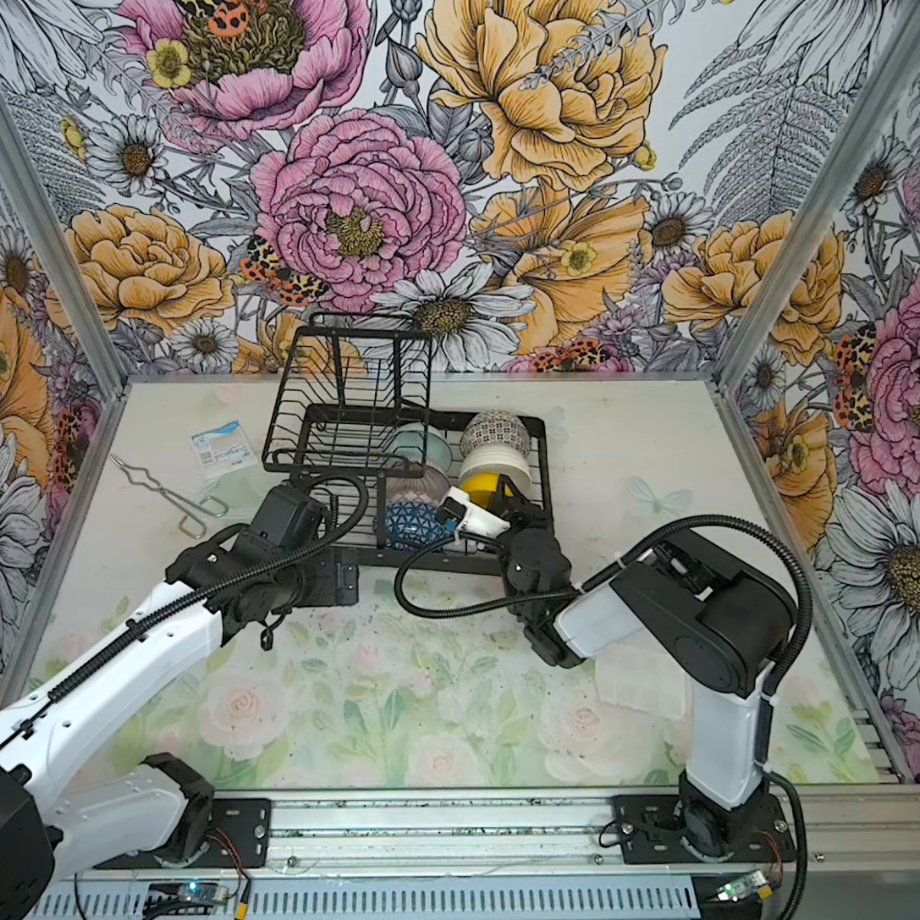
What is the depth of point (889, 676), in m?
0.88
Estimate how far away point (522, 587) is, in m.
0.77
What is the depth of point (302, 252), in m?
1.07
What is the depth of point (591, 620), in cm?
68.4
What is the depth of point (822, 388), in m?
1.01
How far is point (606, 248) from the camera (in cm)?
106.7
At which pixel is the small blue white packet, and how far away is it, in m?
(221, 449), 1.120 m
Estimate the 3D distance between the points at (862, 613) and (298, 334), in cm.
92.0
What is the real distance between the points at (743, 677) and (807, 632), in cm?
6.4
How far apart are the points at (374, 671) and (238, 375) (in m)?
0.66
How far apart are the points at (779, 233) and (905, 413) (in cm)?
36.7
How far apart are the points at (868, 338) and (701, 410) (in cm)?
33.0
